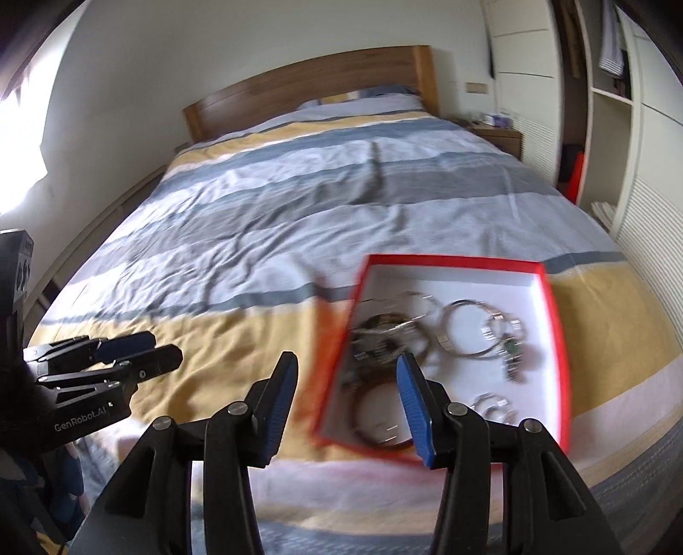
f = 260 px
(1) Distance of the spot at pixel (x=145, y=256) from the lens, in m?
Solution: 0.53
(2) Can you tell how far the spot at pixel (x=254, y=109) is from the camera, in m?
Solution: 1.48
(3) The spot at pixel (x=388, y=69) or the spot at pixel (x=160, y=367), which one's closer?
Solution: spot at pixel (x=160, y=367)
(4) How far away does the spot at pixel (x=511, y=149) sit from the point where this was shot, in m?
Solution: 1.28
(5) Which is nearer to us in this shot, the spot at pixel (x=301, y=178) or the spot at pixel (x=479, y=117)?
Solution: spot at pixel (x=301, y=178)
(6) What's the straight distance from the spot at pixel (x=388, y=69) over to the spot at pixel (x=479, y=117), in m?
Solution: 0.74
